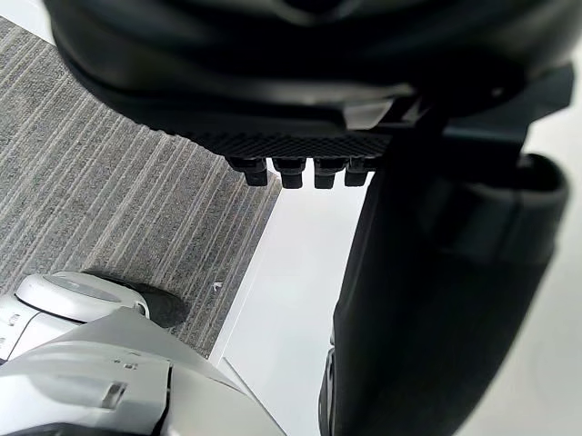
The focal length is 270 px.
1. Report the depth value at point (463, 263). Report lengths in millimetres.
51 mm
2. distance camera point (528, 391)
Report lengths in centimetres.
10.9 cm
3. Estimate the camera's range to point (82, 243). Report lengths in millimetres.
513 mm
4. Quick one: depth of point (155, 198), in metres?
0.579 m
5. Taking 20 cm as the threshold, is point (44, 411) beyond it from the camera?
nope
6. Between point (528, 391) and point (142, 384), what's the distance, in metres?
0.158 m
